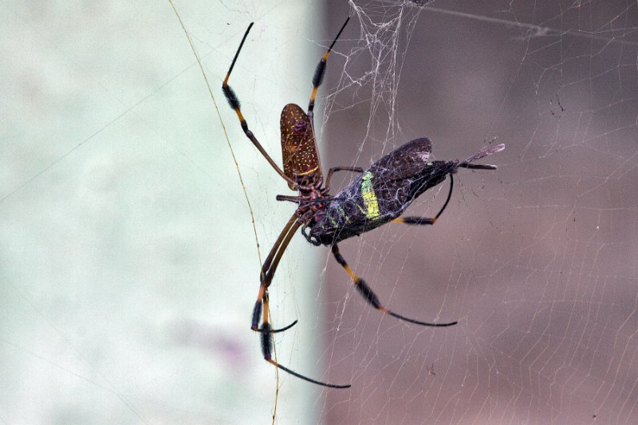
- farther one between the spider seen at (346,205) and the spot at (593,88): the spot at (593,88)
- estimated depth of the spot at (637,253): 281 mm
- viewer distance to the spot at (615,249): 288 mm
- the spot at (624,246) depth: 285 mm
- distance from the spider seen at (346,205) to the spot at (637,253): 147 mm
- 3D distance between the spot at (624,246) and the spot at (615,249): 4 mm
